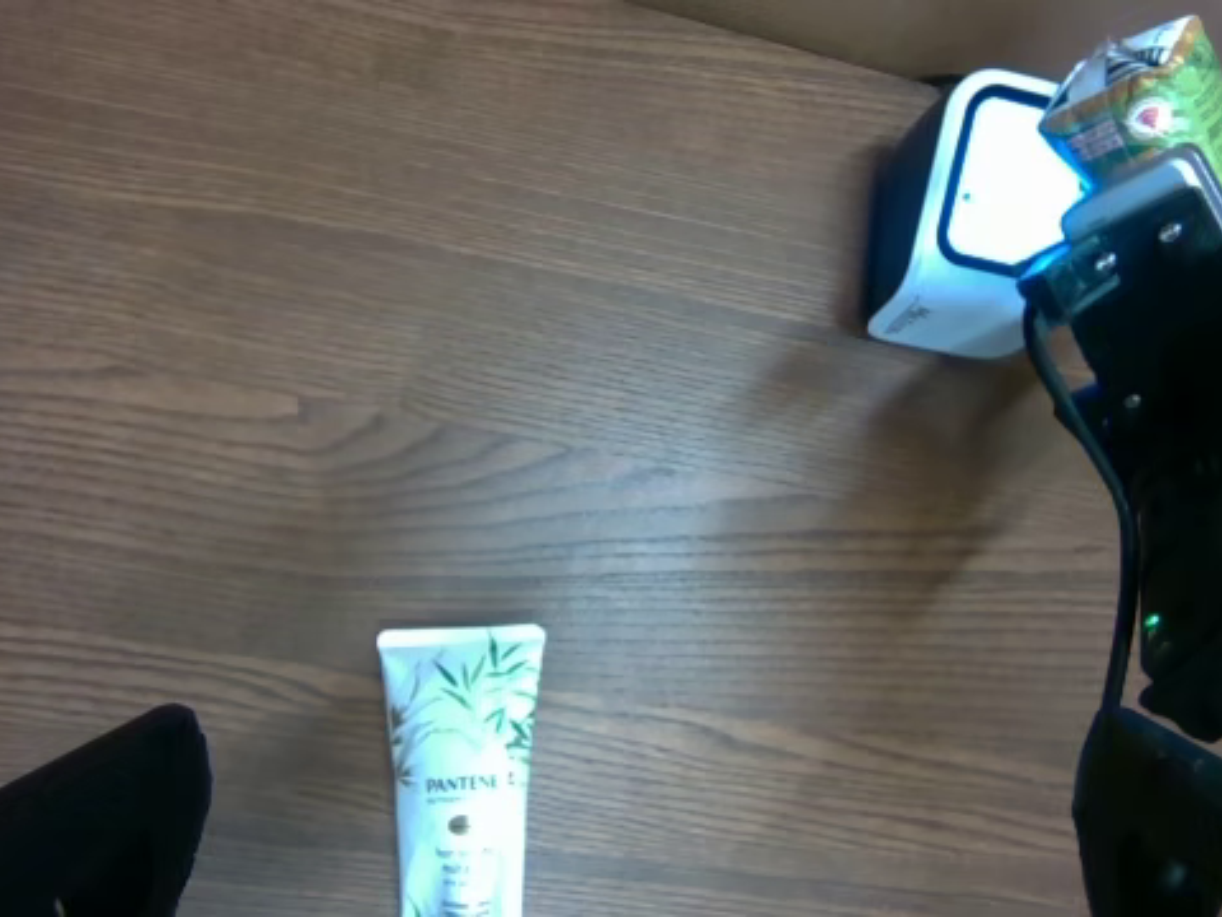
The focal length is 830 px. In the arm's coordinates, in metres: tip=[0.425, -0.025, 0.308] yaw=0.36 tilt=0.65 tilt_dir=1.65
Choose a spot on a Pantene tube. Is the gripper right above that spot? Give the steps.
Pantene tube: pixel (462, 671)
Spot straight below the gripper: (491, 631)
Offset right in the picture ≈ -0.013 m
Offset up in the picture ≈ -0.018 m
Picture right, in the arm's axes = (cos(yaw), sin(yaw)) = (cos(0.36), sin(0.36)) = (0.936, 0.352)
Picture up, in the arm's axes = (-sin(yaw), cos(yaw)) = (-0.352, 0.936)
Move = offset right × picture right + offset up × picture up = -0.013 × (0.936, 0.352) + (-0.018) × (-0.352, 0.936) = (-0.006, -0.021) m
Target = tip + move = (0.425, -0.025) + (-0.006, -0.021) = (0.419, -0.046) m
Distance to move = √((-0.006)² + (-0.021)²) = 0.022 m
Lined up (within 0.02 m)? 0.022 ≥ 0.02, so no
